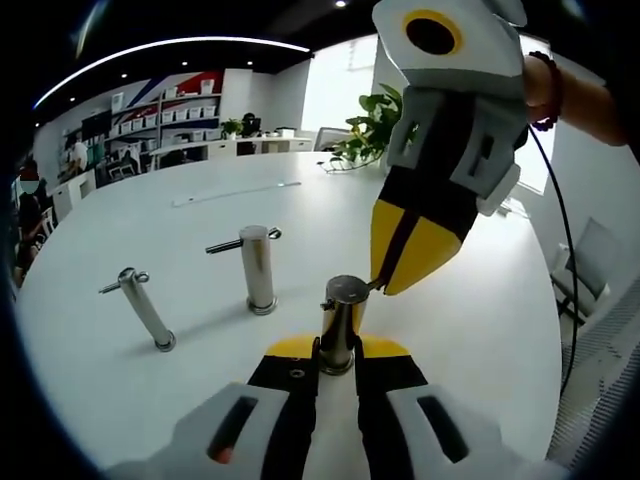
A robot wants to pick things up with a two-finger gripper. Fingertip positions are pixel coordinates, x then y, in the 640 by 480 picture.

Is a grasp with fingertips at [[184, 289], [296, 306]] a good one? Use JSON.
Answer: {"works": false, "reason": "slips"}

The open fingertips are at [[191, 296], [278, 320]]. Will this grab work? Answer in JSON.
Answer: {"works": false, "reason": "slips"}

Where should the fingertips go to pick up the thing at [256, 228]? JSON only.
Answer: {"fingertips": [[197, 285], [296, 260]]}

